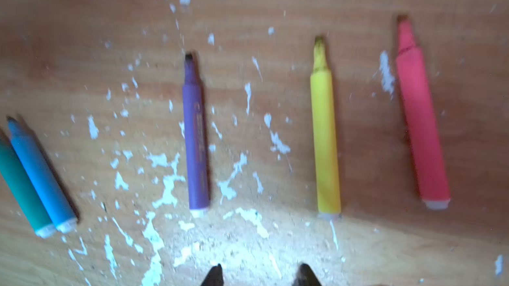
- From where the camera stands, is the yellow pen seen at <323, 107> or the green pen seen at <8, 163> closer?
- The yellow pen
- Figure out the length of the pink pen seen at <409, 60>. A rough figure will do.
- 12cm
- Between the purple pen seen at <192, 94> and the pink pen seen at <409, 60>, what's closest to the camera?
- The pink pen
